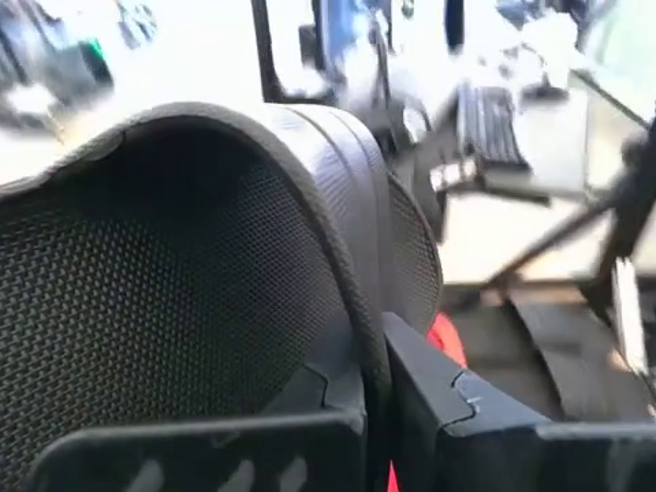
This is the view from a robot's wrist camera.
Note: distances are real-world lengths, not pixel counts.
- What is the direct line distance between the spot at (x=608, y=258) and the spot at (x=438, y=451)?
- 696 mm
- Identify whichever of the spot at (x=473, y=342) and the spot at (x=12, y=216) lies farther from the camera.
- the spot at (x=473, y=342)
- is the spot at (x=86, y=263) behind the spot at (x=608, y=258) depth-wise
True or false?
- false
- How far is the spot at (x=459, y=315) to the spot at (x=37, y=134)?
- 3641 mm
